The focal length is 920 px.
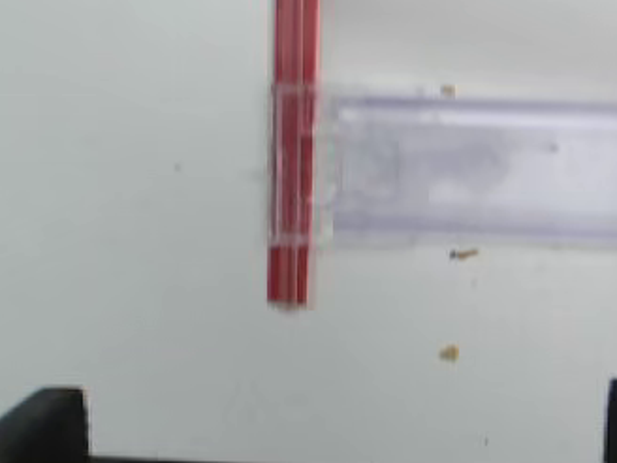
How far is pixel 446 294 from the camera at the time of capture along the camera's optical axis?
0.790 feet

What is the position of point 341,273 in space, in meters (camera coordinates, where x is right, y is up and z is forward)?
(0.009, -0.011, 0.241)

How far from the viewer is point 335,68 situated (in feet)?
0.739

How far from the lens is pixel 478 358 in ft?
0.806

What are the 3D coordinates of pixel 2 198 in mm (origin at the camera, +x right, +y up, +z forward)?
(-79, 8, 242)

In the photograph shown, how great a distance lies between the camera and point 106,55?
9.01 inches

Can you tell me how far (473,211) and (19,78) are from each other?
0.118m

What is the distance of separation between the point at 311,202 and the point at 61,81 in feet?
0.226

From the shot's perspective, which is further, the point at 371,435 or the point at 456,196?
the point at 371,435

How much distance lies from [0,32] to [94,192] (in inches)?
1.76

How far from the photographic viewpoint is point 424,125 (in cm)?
22.8

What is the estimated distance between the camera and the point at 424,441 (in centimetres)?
25.4

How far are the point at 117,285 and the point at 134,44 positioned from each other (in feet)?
0.208

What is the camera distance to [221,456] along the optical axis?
0.853 ft

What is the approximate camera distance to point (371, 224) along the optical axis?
236 millimetres

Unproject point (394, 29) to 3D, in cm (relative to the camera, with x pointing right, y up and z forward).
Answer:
(2.1, 4.9, 22.1)

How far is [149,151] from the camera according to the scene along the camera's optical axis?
23.5 cm

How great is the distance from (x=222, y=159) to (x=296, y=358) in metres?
0.058

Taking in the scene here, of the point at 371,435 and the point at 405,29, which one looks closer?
the point at 405,29

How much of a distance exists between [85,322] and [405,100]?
104 mm
